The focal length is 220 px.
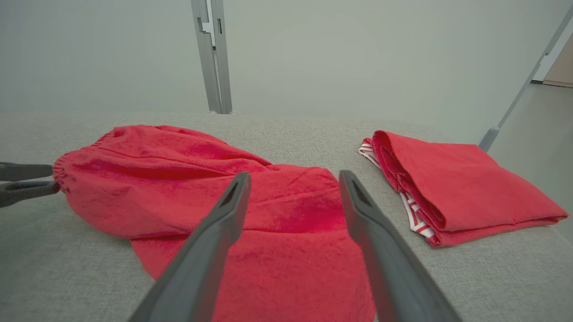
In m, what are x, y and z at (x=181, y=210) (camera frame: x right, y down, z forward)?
(-0.083, 0.041, 0.178)

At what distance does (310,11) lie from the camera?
57.1 centimetres

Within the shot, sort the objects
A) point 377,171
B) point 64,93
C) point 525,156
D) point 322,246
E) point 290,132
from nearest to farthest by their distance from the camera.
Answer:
1. point 322,246
2. point 377,171
3. point 290,132
4. point 64,93
5. point 525,156

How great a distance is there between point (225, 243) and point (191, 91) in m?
0.709

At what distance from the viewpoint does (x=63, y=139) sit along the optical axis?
316mm

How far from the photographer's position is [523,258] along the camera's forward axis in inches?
8.24

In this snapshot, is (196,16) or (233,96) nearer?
(196,16)

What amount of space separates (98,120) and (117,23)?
1.245 feet

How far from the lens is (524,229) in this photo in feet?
0.791

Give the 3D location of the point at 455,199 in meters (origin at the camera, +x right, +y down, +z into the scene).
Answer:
(0.179, 0.042, 0.229)

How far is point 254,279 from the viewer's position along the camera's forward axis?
15.2 cm

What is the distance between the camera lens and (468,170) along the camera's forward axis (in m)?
0.269

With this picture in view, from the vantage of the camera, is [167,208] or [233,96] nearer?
[167,208]

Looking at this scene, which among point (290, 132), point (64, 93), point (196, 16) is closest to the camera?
point (290, 132)

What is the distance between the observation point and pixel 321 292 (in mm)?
151

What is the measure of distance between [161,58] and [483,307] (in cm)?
80.4

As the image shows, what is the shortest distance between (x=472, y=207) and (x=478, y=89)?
68.9 cm

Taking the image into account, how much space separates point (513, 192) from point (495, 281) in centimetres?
13.2

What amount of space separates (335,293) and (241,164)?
0.132 metres

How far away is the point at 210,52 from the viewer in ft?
2.051

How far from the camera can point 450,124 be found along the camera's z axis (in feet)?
2.514

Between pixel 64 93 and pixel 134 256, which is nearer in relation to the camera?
pixel 134 256

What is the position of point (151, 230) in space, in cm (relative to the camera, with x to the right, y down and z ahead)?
(-10.3, 5.5, 17.0)
